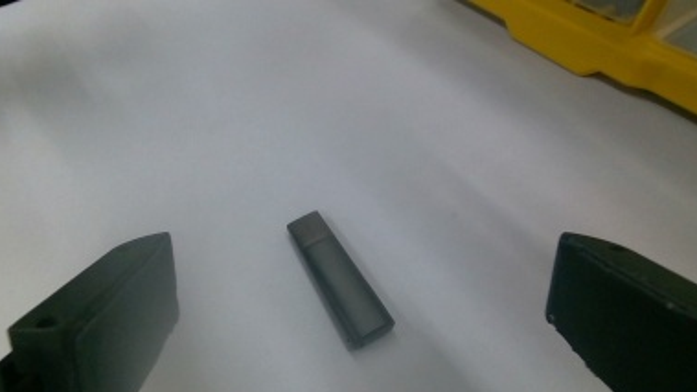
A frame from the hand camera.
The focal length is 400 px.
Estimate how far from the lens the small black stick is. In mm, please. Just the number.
159
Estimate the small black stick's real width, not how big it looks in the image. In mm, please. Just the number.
18
